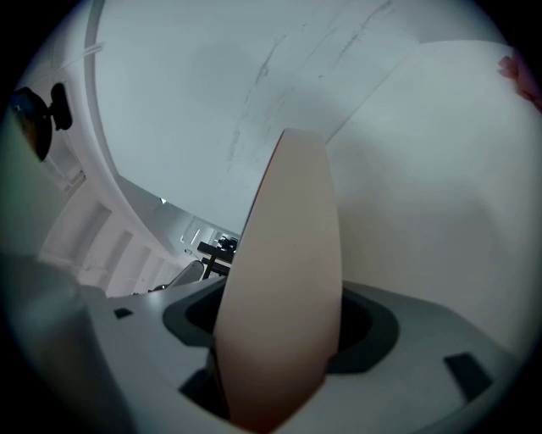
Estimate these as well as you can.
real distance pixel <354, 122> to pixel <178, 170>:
82.2 centimeters
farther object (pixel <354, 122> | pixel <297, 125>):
pixel <297, 125>
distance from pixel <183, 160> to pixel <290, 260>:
71.7 centimeters
